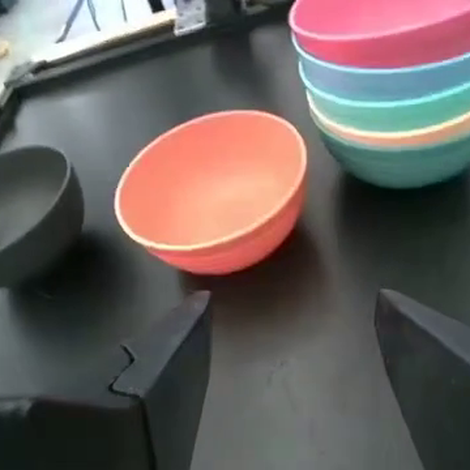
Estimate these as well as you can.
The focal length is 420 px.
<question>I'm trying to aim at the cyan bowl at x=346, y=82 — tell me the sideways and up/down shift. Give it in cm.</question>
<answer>4.5 cm to the right and 5.8 cm up.</answer>
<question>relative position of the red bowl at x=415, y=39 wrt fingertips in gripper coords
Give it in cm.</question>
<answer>7.5 cm to the right, 8.0 cm up and 15.6 cm forward.</answer>
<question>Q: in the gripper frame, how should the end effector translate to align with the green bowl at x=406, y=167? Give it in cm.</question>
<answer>9.6 cm to the right and 0.1 cm up.</answer>
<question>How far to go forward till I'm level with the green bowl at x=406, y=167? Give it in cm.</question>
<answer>20.6 cm.</answer>
